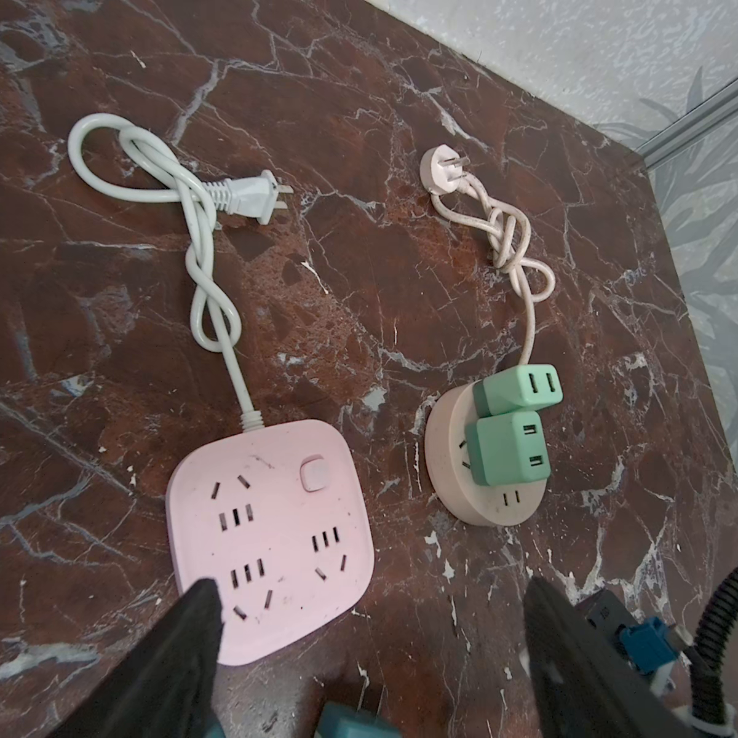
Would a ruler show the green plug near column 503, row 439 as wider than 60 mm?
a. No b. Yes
a
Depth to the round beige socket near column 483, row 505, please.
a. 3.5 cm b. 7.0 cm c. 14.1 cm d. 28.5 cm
d
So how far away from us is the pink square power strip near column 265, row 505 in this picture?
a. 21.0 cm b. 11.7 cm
a
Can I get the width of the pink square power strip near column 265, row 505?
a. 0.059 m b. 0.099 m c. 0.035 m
b
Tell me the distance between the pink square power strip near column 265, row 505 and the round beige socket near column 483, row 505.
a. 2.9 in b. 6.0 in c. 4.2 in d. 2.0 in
b
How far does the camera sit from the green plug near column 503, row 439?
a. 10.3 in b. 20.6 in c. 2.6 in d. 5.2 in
a
